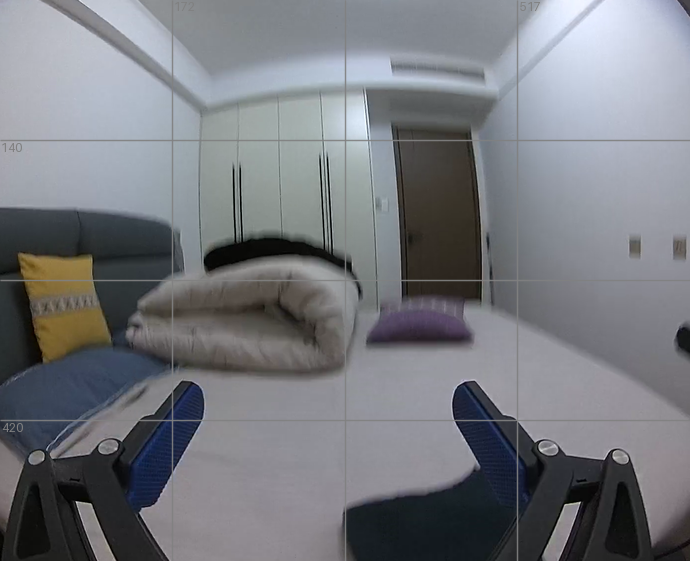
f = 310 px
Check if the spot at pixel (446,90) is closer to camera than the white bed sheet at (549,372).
nope

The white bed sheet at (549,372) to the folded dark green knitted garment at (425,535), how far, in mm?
679 mm

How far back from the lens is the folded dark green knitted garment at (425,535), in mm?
302 mm

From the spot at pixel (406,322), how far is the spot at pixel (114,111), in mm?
1982 mm

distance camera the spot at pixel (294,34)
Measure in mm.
1705 mm

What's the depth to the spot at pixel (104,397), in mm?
662 mm

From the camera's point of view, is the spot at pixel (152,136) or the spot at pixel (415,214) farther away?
the spot at pixel (415,214)

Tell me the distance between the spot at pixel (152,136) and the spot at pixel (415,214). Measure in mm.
2372 mm

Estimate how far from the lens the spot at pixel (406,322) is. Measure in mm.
1125 mm

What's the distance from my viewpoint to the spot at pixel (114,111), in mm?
1200 mm

